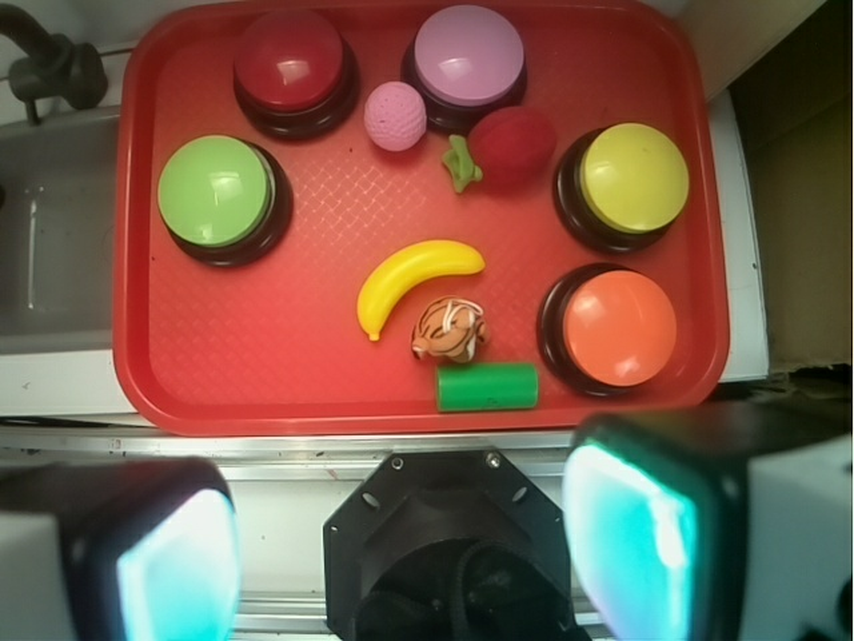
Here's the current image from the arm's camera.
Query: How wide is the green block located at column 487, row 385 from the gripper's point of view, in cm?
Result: 2.9
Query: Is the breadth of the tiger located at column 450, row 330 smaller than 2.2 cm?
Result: no
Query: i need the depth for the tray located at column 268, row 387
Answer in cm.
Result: 28.9
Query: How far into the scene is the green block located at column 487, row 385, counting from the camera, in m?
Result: 0.268
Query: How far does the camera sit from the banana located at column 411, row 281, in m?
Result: 0.277
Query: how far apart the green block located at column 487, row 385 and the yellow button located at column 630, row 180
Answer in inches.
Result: 6.0
